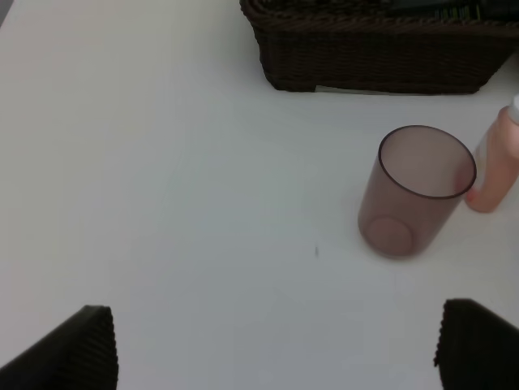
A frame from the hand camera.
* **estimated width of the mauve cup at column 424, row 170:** 6.7 cm
